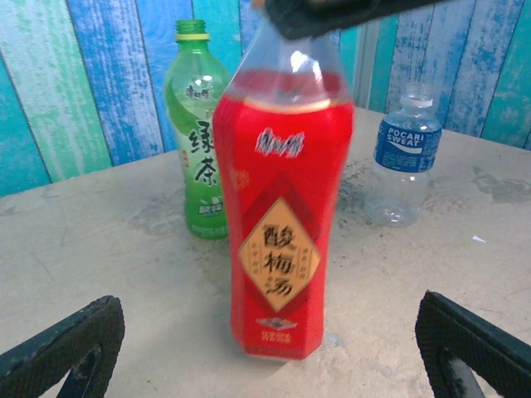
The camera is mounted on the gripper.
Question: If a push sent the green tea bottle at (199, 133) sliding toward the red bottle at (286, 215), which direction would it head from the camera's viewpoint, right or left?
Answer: right

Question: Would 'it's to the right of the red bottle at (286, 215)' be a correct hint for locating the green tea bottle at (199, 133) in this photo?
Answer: no

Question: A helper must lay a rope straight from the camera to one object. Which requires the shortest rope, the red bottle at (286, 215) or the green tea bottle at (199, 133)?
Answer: the red bottle

